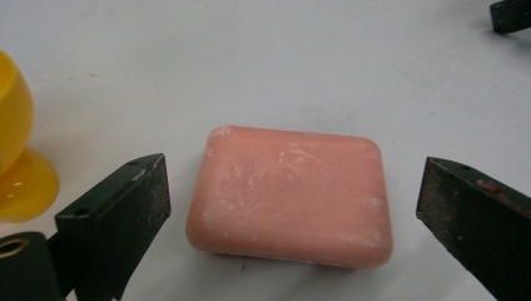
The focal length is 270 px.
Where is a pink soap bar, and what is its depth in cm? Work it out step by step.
Pixel: (288, 203)
Opposite edges: (197, 185), (387, 206)
Size in the image = sqrt((387 - 197)^2 + (206 - 185)^2) = 191 px
Real size: about 7.2 cm
Distance from the camera = focal length * real size / size in the image = 270 * 7.2 / 191 = 10.2 cm
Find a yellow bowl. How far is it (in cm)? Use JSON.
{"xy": [28, 177], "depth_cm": 12.1}
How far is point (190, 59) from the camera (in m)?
0.184
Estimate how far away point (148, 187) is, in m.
0.079
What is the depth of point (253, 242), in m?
0.095
